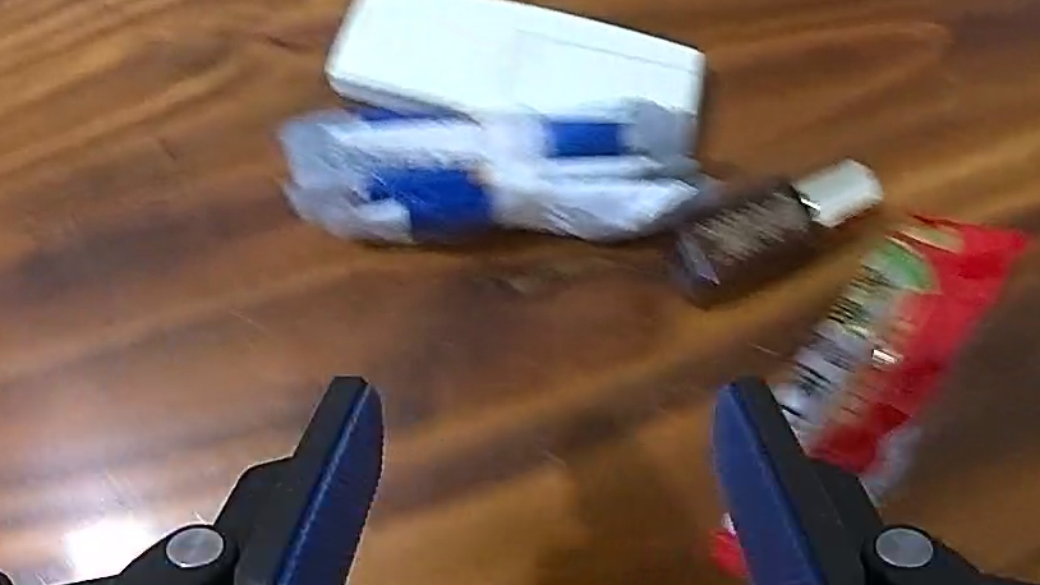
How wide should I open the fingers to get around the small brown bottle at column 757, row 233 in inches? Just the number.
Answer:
0.9
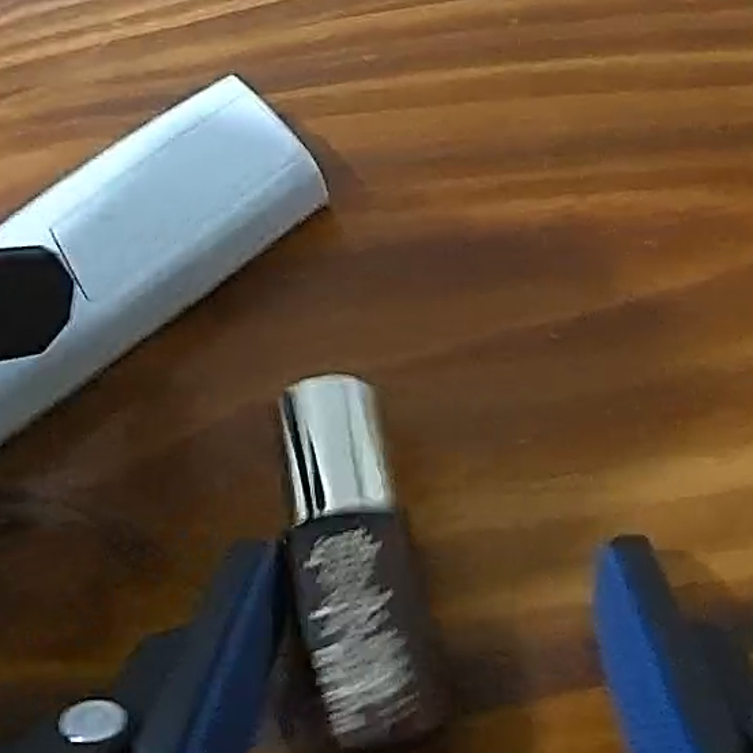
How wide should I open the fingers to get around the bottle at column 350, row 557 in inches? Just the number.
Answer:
0.7
